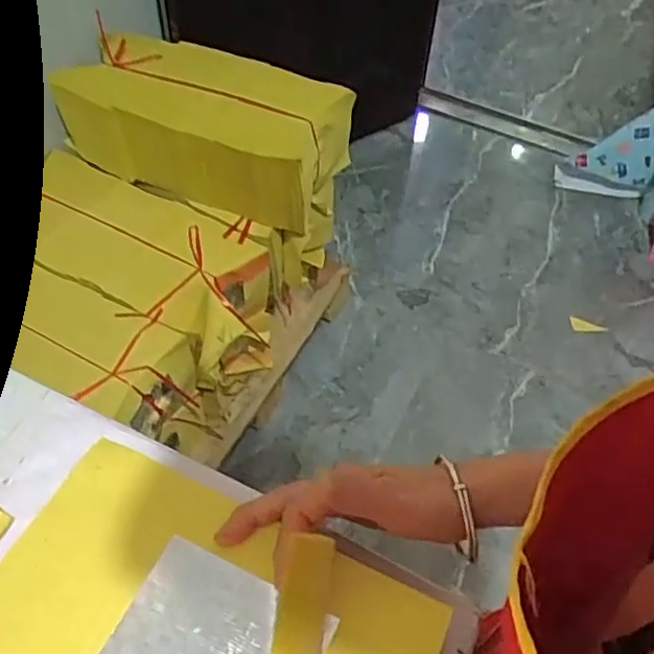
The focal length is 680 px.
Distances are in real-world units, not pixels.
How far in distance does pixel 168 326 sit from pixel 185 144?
31.9 cm

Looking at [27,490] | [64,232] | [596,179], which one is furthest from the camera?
[596,179]

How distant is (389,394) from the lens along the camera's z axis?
1555 millimetres

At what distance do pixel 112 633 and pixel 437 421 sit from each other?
120.5 cm

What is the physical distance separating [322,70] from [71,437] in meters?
1.761

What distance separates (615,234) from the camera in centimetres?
193.2

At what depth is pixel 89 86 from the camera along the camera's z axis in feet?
3.787

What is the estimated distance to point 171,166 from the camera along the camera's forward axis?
3.971ft

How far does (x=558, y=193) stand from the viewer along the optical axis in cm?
201.6

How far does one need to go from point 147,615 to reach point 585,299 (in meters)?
1.645

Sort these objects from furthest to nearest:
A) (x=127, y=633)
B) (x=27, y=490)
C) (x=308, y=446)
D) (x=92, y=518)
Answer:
(x=308, y=446) > (x=27, y=490) > (x=92, y=518) > (x=127, y=633)

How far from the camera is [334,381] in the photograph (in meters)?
1.543

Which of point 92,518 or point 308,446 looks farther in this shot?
point 308,446

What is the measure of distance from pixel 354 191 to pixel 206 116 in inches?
34.28

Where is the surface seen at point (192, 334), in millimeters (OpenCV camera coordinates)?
(-214, 13, 1078)

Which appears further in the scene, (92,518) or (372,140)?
(372,140)

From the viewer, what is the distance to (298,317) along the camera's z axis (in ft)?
4.844

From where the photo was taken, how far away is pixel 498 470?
1.208 feet

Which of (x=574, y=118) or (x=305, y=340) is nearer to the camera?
(x=305, y=340)

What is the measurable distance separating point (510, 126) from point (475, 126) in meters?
0.119

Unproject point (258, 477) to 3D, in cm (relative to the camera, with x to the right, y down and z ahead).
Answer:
(-14.3, 31.5, 141.0)

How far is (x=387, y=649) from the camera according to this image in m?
0.349

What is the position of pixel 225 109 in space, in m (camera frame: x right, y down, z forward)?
(-0.172, -0.368, 1.140)
